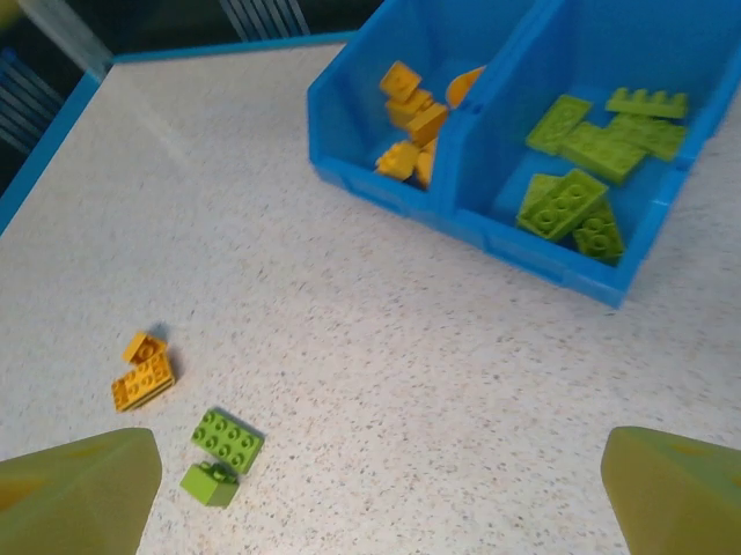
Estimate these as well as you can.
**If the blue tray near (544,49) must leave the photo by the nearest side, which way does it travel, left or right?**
Right.

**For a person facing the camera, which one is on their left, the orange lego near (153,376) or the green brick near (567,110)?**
The green brick.

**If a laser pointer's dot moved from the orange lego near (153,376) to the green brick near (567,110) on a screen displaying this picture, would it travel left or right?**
Right.

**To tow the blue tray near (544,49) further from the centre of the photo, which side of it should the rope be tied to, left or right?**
Right.

